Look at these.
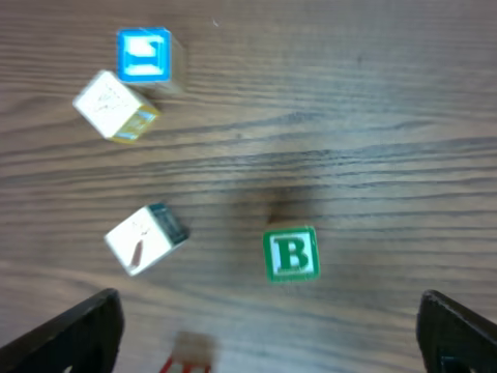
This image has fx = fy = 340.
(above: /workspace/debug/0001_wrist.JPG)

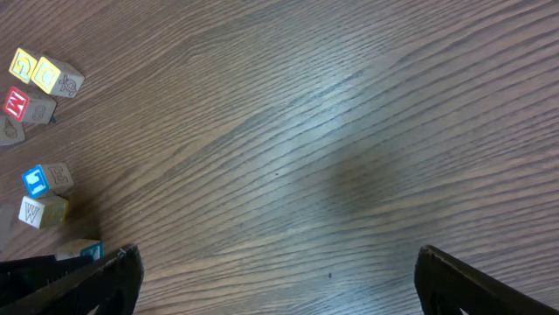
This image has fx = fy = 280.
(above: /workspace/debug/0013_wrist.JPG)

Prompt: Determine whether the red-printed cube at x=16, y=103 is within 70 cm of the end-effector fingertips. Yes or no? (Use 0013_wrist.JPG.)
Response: yes

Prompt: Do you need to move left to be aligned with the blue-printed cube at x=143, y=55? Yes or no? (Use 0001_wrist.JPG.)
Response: yes

